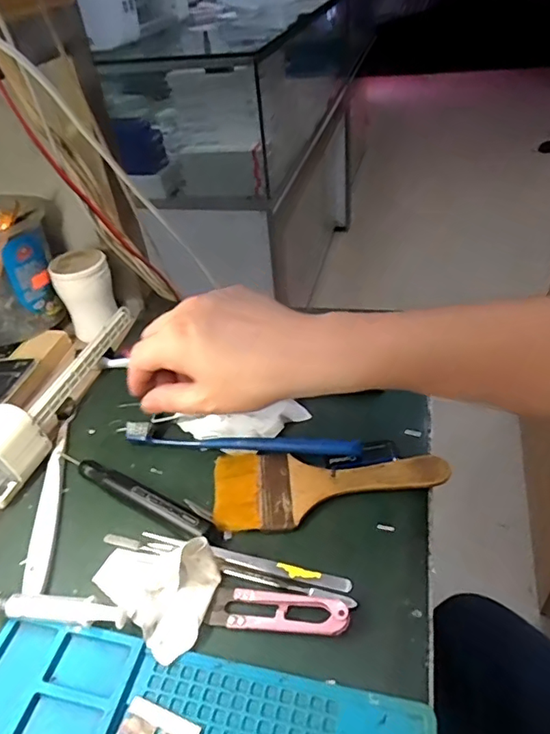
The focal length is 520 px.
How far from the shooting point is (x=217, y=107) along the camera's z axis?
104.9 cm

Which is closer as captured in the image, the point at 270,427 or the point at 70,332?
the point at 270,427

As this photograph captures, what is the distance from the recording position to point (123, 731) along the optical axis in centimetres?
26.5

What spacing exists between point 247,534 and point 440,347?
0.564ft

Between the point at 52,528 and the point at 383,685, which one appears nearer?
the point at 383,685

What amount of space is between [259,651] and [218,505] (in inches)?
4.04

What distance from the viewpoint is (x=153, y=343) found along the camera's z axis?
1.074ft

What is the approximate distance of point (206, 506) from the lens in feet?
1.213

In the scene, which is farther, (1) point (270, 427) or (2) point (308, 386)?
(1) point (270, 427)

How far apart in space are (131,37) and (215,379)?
1.080 meters

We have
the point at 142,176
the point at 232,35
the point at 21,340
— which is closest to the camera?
the point at 21,340

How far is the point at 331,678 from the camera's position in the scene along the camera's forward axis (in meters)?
0.275

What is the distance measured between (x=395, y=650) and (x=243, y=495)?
0.136 metres

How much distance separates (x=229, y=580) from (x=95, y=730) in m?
0.101

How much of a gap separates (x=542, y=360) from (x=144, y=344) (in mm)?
238

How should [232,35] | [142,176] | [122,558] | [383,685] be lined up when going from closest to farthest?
[383,685] → [122,558] → [142,176] → [232,35]

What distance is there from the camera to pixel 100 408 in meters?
0.464

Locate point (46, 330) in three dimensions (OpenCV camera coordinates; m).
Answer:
(-0.233, -0.037, 0.529)

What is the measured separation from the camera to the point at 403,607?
0.300m

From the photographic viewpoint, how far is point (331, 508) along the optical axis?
35.5 centimetres

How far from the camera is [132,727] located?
0.266 metres

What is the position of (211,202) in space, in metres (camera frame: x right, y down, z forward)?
(-0.143, -0.372, 1.169)

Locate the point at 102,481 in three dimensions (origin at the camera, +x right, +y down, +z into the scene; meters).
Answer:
(-0.126, 0.084, 0.379)
